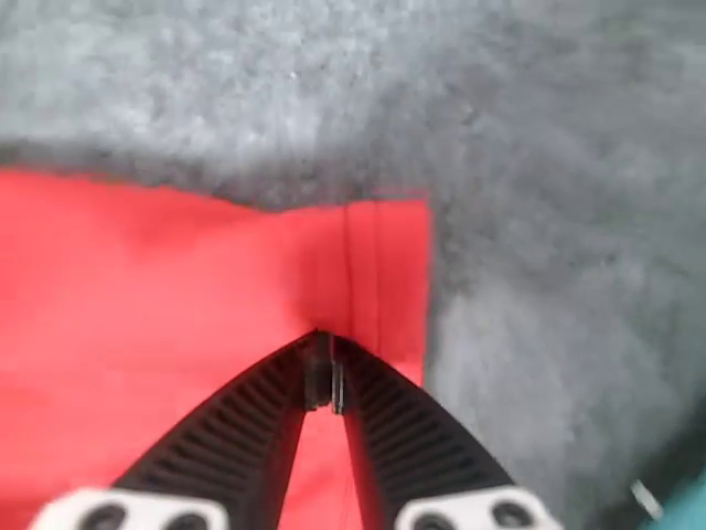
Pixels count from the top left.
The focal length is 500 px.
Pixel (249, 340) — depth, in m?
0.132
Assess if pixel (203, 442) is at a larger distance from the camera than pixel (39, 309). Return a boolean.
false
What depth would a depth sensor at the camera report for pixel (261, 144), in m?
0.120
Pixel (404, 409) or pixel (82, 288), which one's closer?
pixel (404, 409)
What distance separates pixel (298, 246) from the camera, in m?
0.123
